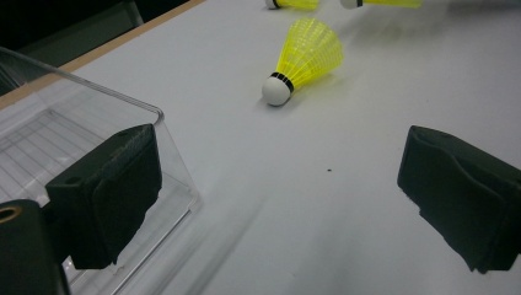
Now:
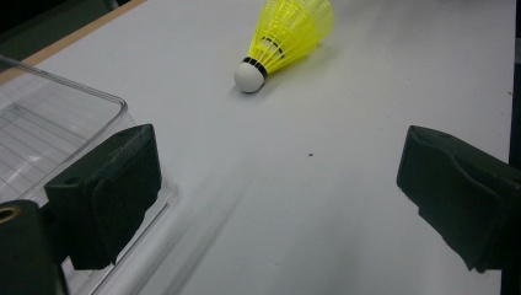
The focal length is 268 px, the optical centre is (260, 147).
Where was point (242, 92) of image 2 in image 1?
[269, 105]
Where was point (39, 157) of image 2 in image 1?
[68, 158]
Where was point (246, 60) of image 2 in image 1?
[274, 75]
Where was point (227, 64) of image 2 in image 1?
[256, 79]
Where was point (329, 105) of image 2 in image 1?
[355, 121]
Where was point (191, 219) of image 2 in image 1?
[212, 226]
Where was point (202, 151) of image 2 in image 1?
[225, 160]
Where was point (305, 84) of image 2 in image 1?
[330, 100]
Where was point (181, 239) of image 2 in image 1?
[202, 245]
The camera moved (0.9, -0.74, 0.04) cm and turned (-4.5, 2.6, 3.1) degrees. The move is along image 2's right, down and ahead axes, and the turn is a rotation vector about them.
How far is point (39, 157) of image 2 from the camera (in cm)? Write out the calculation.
In image 1: (68, 158)
Lens distortion: small
Without the rotation = (68, 158) rotated by (4.5, -2.6, -3.1) degrees = (50, 148)
Disparity in x = 50 - 39 = 11 px
Pixels from centre = 50 - 260 = -210 px
Depth = (focal length × move right - pixels from centre × move ahead) / disparity = (268 × 0.9 - (-210) × 0.04) / 11 = (241.2 - (-8.4)) / 11 = 249.6 / 11 = 22.7 cm
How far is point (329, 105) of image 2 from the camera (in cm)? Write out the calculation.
In image 1: (355, 121)
Lens distortion: small
Without the rotation = (355, 121) rotated by (4.5, -2.6, -3.1) degrees = (340, 95)
Disparity in x = 340 - 329 = 11 px
Pixels from centre = 340 - 260 = 80 px
Depth = (focal length × move right - pixels from centre × move ahead) / disparity = (268 × 0.9 - 80 × 0.04) / 11 = (241.2 - 3.2) / 11 = 238 / 11 = 21.6 cm
